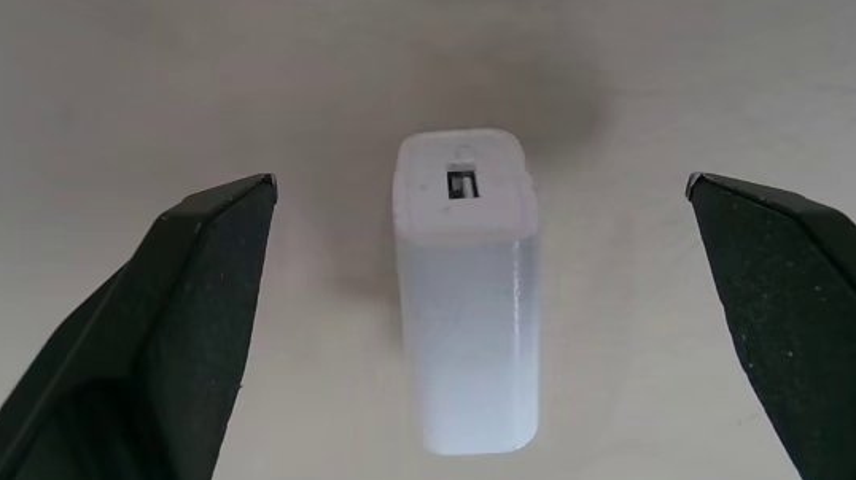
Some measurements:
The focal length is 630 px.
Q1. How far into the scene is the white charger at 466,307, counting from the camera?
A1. approximately 9.7 cm

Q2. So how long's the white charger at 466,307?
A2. approximately 5.7 cm

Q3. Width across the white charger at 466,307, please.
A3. approximately 2.1 cm

